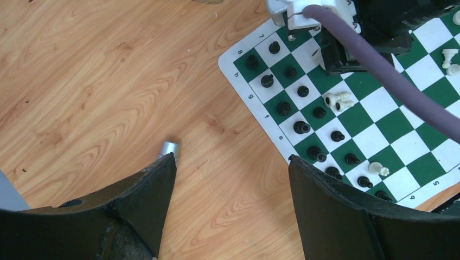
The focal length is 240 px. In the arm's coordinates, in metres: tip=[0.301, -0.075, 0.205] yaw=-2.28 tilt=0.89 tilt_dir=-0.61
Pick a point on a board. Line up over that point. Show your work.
Board: pixel (390, 138)
Where the gripper would land: (248, 143)
Error right in the picture ~ 0.198 m
Error up in the picture ~ 0.010 m
Picture right, in the arm's axes = (cos(yaw), sin(yaw)) = (cos(-2.28), sin(-2.28)) = (-0.651, -0.759)
Picture up, in the arm's axes = (-sin(yaw), cos(yaw)) = (0.759, -0.651)
Move = error right * picture right + error up * picture up = 0.198 * (-0.651, -0.759) + 0.010 * (0.759, -0.651) = (-0.121, -0.157) m
New position = tip + move = (0.301, -0.075) + (-0.121, -0.157) = (0.180, -0.232) m
Distance to move = sqrt((-0.121)**2 + (-0.157)**2) = 0.198 m
Lined up already (within 0.02 m)? 0.198 >= 0.02, so no
